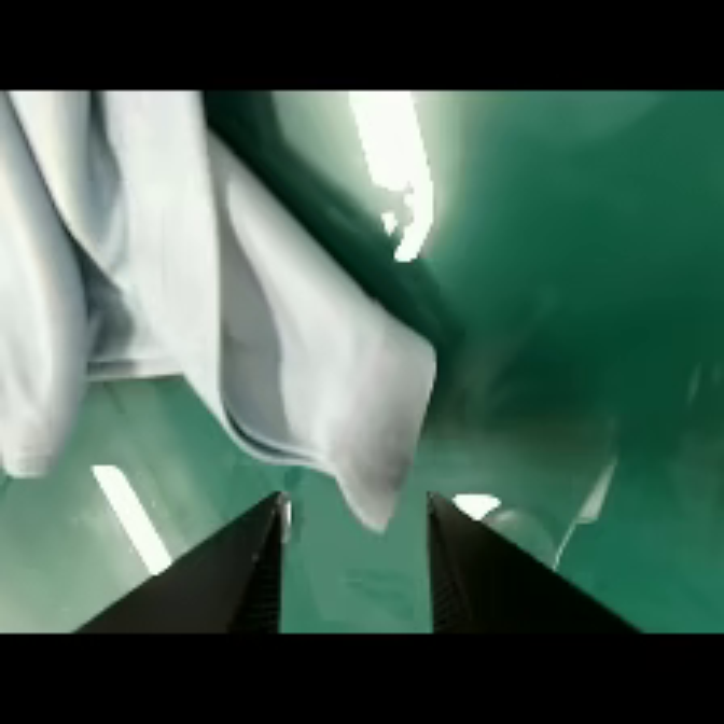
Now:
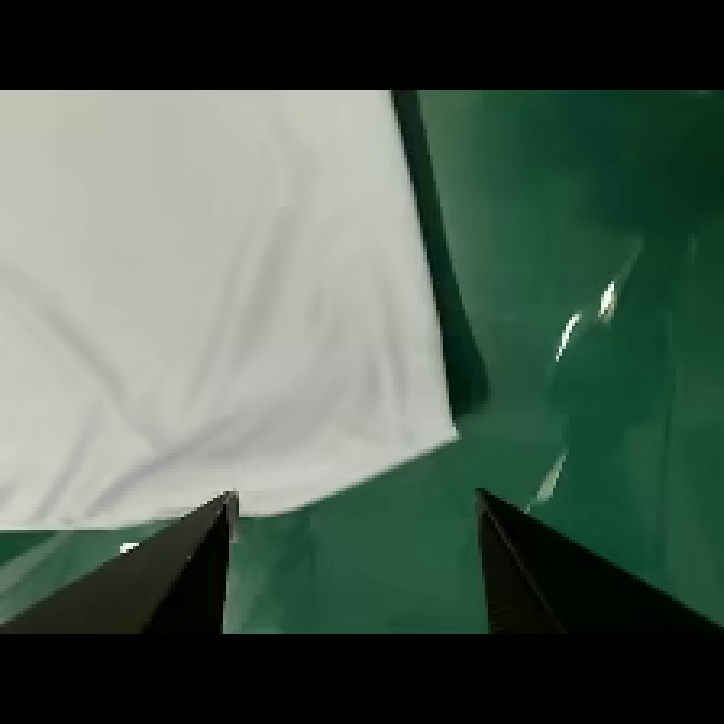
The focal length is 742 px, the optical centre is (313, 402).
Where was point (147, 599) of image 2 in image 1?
on the gripper
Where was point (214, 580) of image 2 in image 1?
on the gripper
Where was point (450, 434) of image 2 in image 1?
moved
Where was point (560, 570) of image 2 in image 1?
on the gripper
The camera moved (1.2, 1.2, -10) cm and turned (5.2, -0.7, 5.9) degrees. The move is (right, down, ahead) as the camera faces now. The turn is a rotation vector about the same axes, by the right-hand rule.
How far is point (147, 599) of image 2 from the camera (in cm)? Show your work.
In image 1: it moves with the camera, so can't triangulate
Depth: about 11.2 cm
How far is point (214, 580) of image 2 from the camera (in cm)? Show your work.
In image 1: it moves with the camera, so can't triangulate
Depth: about 15.3 cm
